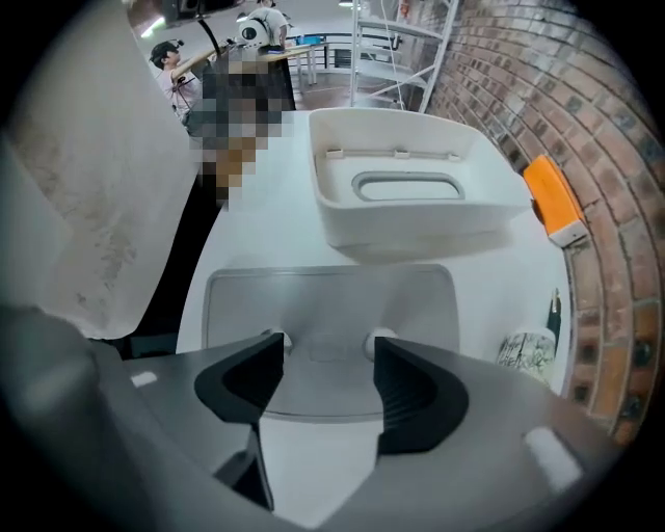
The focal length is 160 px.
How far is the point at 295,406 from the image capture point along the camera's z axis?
0.125 m

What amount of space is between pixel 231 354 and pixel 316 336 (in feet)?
0.333

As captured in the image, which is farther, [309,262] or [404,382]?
[309,262]

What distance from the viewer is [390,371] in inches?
2.66

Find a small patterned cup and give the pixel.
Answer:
[527, 348]

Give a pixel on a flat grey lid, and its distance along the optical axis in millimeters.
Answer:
(330,313), 151 millimeters

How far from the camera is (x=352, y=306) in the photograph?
15.1cm

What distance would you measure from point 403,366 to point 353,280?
105mm

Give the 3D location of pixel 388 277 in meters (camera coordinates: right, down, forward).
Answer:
(0.057, 0.016, 0.158)

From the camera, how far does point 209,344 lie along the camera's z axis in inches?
5.60

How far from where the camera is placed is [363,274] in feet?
0.524

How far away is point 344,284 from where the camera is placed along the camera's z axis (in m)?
0.157

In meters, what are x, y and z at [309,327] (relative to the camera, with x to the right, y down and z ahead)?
(-0.024, 0.065, 0.147)

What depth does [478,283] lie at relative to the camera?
150 mm

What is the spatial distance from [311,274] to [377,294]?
2.80 inches

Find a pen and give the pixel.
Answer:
[556, 304]

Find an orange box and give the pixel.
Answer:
[553, 201]

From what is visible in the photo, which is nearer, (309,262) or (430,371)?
(430,371)

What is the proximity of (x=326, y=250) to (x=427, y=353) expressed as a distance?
13.2 cm

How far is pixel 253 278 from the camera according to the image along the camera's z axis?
0.161 m

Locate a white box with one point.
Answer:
(413, 196)
